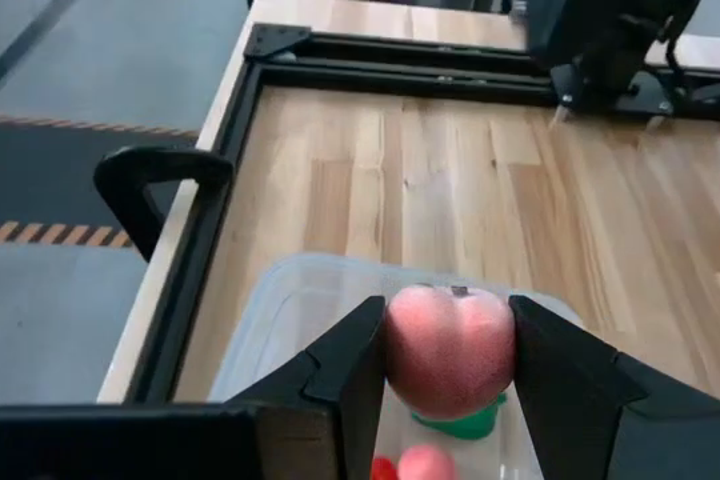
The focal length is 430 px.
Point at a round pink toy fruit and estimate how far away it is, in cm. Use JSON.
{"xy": [452, 328], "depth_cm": 9.1}
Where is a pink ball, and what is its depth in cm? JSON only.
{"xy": [431, 460], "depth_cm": 23.6}
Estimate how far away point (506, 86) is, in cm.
45.8
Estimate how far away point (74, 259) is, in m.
1.248
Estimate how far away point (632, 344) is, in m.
0.318
